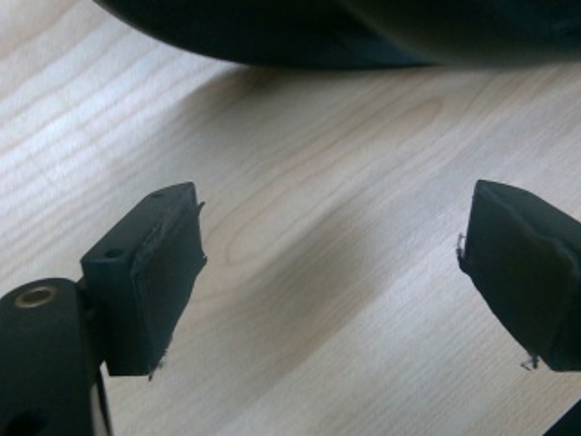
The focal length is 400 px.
Checking: how far is point [507, 146] from my camera right now?
About 15.5 cm from the camera.
What distance separates point [171, 366] from the camera?
Estimated at 14.6 cm.
Give the depth of point [166, 60] relative to the camera.
Roughly 15.3 cm from the viewpoint.
I'd like the distance from the camera to point [382, 266].
15.1 cm or so.
